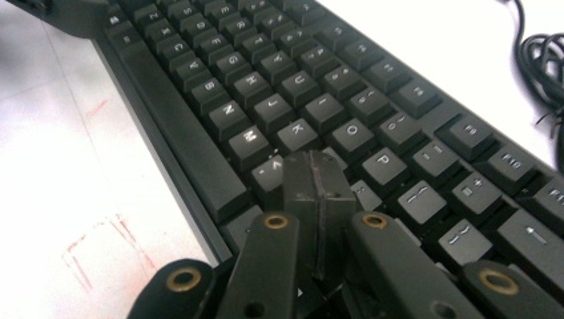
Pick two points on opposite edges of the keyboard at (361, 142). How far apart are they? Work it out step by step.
True size ~ 17.9 cm
Opposite edges: (137, 116), (543, 164)
Size in pixels = sqrt((543 - 137)**2 + (164 - 116)**2) = 409 px
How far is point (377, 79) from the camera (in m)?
0.141
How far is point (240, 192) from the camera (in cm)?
11.3
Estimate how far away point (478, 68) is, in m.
0.174
